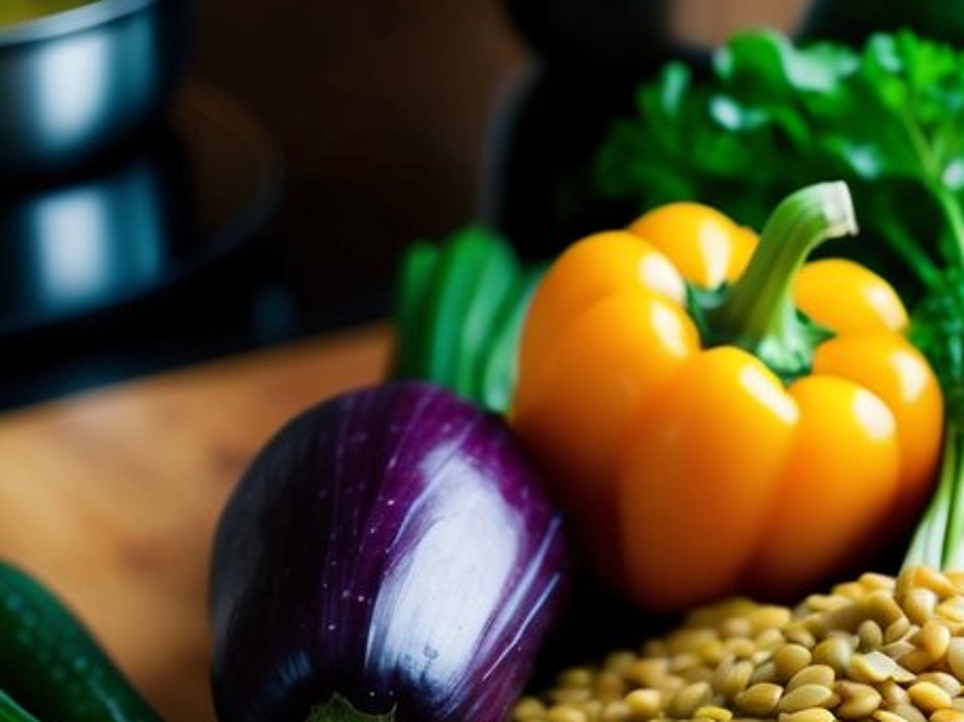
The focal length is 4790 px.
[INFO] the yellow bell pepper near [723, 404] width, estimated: 9.8 centimeters
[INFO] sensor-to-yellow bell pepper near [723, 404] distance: 104.9 centimeters
